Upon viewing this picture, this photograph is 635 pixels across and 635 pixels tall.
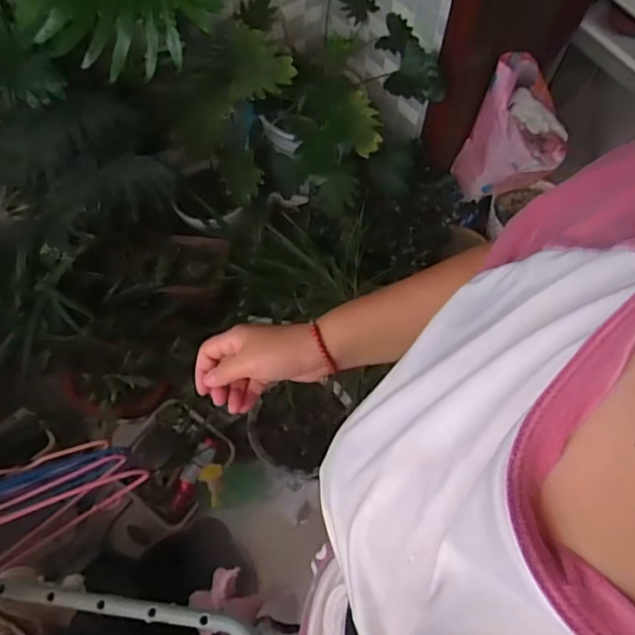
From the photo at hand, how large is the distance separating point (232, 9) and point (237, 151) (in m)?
0.39

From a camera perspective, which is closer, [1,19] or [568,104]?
[1,19]

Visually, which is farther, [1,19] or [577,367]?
[1,19]

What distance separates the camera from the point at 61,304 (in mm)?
1313

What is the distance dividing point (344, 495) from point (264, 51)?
49.00 inches

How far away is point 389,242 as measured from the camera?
4.812 feet

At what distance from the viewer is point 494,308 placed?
0.32m

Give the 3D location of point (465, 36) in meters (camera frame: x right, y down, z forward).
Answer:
(0.353, -0.670, 1.349)

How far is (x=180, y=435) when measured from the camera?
1424 millimetres

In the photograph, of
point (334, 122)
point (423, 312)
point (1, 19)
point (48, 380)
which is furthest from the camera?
point (48, 380)

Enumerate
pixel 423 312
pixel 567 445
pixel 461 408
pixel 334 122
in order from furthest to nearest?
pixel 334 122 > pixel 423 312 > pixel 461 408 > pixel 567 445

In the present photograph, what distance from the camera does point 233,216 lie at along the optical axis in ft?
4.92

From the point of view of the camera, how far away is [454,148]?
1575 millimetres

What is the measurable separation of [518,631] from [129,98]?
1299 mm

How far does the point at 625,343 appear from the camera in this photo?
0.22 m

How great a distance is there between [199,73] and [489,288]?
1.21m

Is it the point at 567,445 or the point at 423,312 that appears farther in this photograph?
the point at 423,312

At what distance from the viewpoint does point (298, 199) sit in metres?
1.61

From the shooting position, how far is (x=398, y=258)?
150.9 centimetres

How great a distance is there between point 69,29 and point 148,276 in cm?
64.3

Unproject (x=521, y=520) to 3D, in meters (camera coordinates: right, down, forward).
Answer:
(0.078, 0.078, 0.216)

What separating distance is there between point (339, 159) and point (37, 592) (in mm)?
1079

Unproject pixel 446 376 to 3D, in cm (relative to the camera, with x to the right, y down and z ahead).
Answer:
(7.1, 3.2, 31.2)
